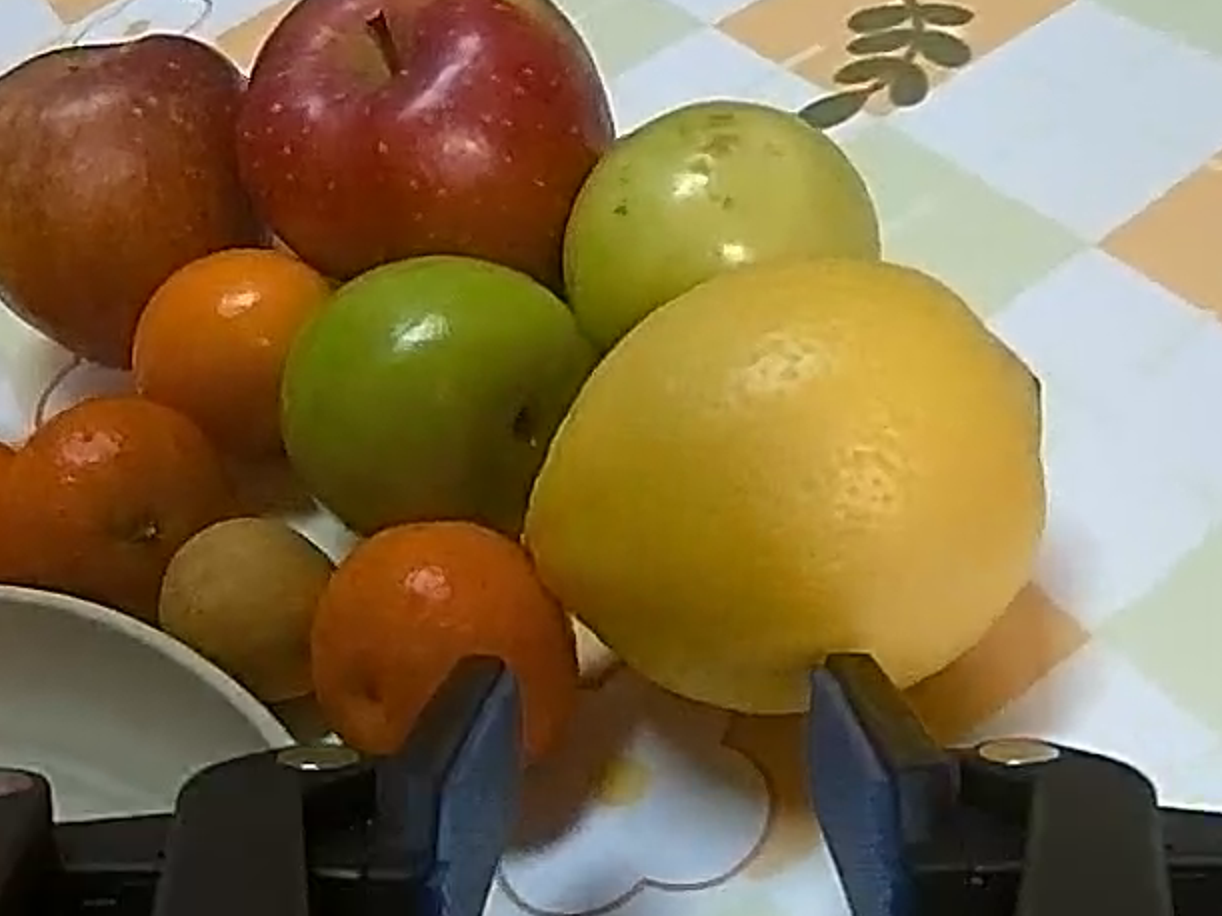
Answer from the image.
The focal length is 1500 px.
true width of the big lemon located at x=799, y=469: 0.059 m
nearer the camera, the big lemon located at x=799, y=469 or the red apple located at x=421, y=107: The big lemon
